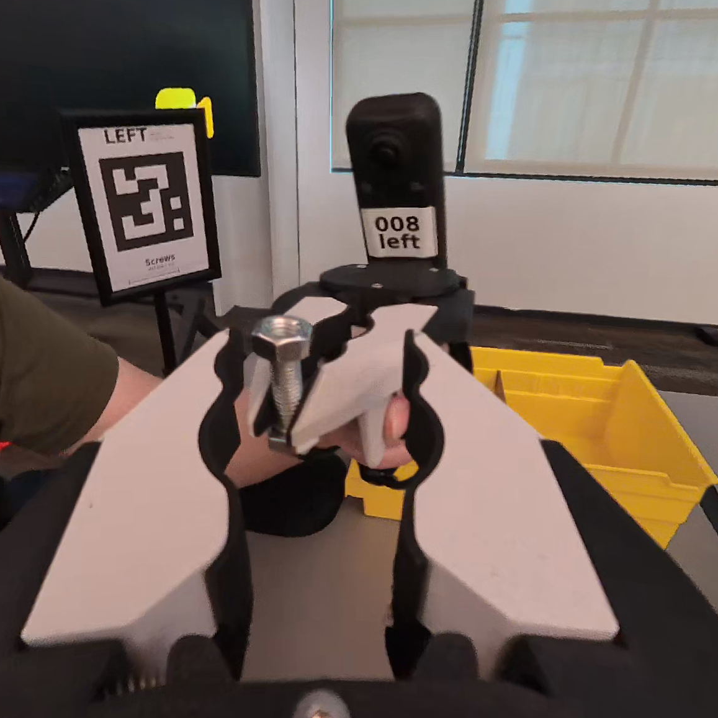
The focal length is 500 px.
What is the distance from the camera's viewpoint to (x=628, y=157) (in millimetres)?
2626

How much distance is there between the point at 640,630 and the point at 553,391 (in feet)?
1.893

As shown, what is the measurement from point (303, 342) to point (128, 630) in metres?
0.096

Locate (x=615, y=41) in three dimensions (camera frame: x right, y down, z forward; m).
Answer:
(1.173, -1.464, 2.440)

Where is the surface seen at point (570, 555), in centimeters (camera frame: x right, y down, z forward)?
(3.0, 2.8, 7.2)

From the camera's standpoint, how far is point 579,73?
2511mm

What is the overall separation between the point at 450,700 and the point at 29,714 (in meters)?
0.045

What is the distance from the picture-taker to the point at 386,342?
18.7 cm

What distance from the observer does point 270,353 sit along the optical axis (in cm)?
14.6

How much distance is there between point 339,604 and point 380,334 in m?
0.296

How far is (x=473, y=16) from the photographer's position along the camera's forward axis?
2.478 meters

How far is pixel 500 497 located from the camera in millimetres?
81

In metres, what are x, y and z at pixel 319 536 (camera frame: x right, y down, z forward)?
(-0.039, 0.168, 0.465)

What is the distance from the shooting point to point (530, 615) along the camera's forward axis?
0.211ft

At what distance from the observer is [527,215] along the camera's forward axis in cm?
274.2

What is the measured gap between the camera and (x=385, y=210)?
0.267 m
